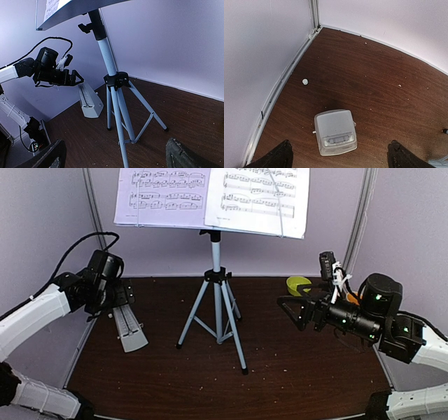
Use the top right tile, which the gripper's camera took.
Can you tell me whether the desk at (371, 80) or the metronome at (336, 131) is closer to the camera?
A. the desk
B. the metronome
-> B
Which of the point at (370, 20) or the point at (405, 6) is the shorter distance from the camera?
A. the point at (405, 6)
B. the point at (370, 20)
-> A
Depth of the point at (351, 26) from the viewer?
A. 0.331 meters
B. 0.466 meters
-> B
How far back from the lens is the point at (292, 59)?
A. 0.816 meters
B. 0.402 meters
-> B
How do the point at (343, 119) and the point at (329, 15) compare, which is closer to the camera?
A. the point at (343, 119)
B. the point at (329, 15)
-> A
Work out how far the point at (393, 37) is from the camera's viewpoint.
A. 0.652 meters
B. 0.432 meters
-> B
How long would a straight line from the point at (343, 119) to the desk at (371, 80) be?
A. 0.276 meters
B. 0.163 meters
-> A
